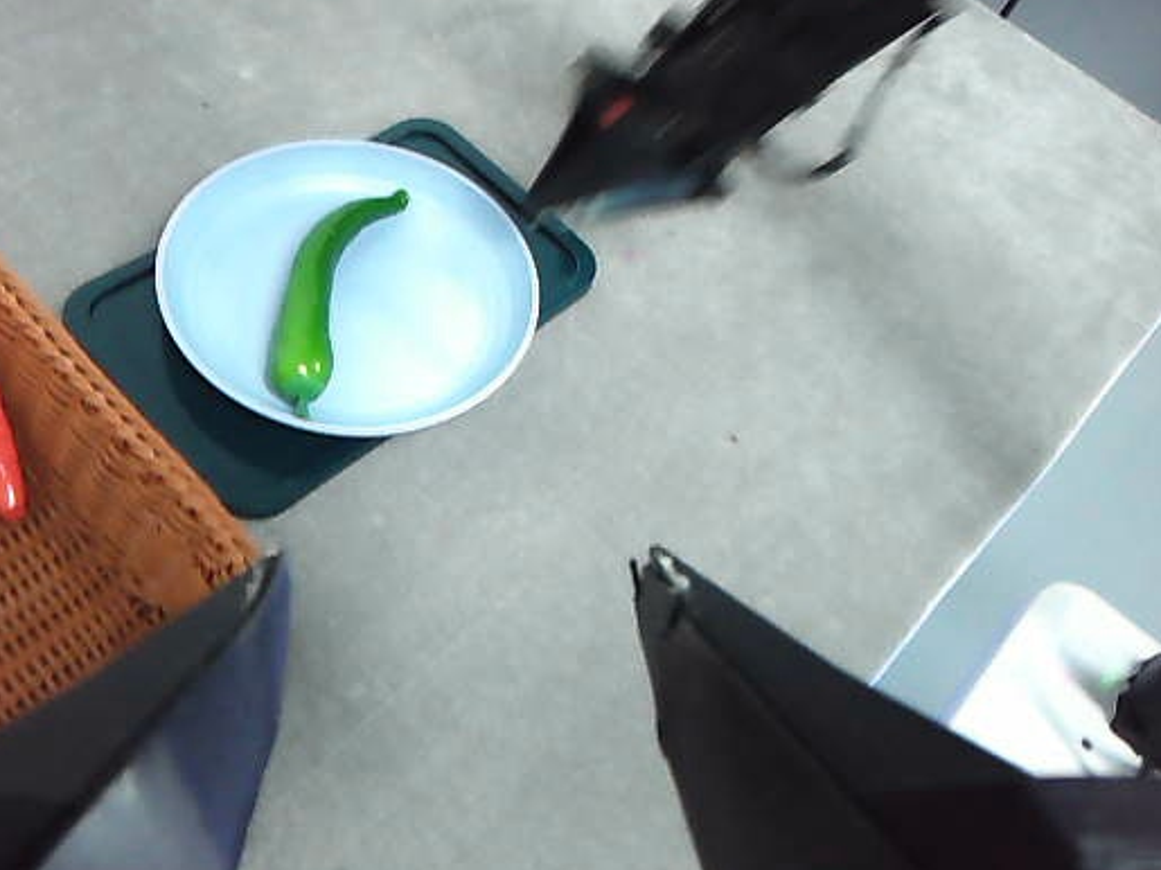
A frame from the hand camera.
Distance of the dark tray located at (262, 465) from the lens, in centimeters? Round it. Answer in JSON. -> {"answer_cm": 49}
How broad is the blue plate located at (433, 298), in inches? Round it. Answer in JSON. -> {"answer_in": 8}
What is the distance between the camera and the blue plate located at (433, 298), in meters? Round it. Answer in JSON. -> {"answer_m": 0.57}
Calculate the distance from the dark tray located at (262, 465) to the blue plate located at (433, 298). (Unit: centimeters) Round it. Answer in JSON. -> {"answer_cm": 14}
